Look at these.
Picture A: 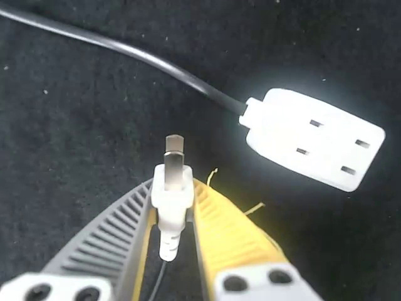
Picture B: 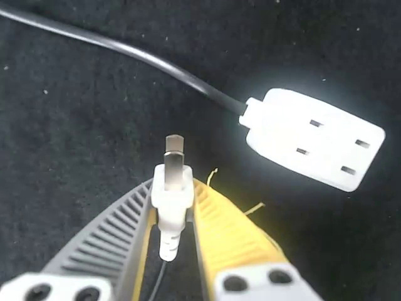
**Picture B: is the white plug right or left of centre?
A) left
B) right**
B) right

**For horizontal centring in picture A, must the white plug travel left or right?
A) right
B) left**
B) left

